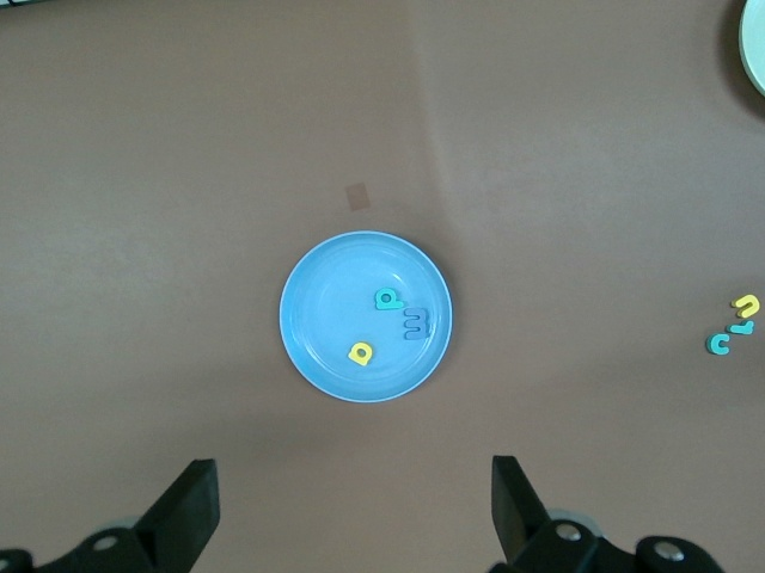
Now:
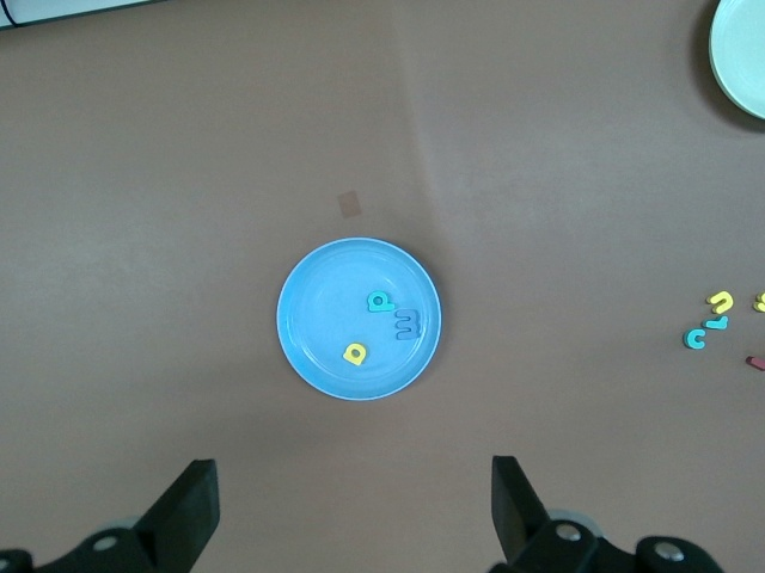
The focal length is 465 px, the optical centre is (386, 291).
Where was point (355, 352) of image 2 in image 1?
[361, 352]
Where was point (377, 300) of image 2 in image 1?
[385, 297]
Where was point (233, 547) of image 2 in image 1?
[229, 554]
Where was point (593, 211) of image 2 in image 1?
[613, 208]
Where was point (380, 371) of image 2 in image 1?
[387, 372]
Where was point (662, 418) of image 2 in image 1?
[683, 427]
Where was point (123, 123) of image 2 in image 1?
[123, 108]
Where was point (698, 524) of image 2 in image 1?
[720, 540]
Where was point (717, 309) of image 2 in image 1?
[743, 313]
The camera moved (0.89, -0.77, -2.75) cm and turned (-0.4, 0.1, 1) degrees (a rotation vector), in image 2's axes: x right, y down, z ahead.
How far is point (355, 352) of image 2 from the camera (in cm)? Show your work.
In image 1: (361, 352)
Lens distortion: small
Without the rotation = (361, 352) rotated by (0.4, -0.1, -1) degrees = (361, 349)
Shift in x = 361 - 355 = 6 px, too small to triangulate
Depth ≈ 57.6 cm
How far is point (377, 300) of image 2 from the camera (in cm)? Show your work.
In image 1: (385, 297)
Lens distortion: small
Without the rotation = (385, 297) rotated by (0.4, -0.1, -1) degrees = (384, 294)
Shift in x = 384 - 377 = 7 px, too small to triangulate
Depth ≈ 57.4 cm
